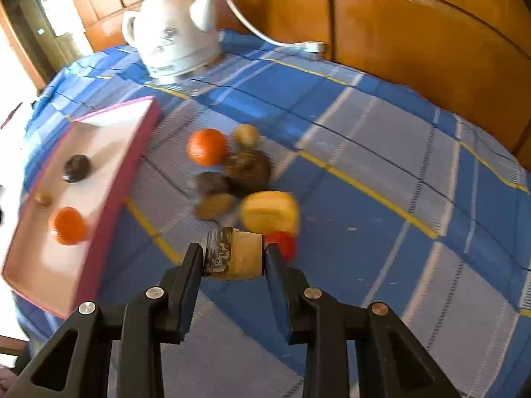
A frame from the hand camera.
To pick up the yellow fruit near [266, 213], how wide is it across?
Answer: Approx. 33 mm
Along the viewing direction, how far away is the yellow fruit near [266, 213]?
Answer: Approx. 172 mm
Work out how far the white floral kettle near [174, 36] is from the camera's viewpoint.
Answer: Approx. 300 mm
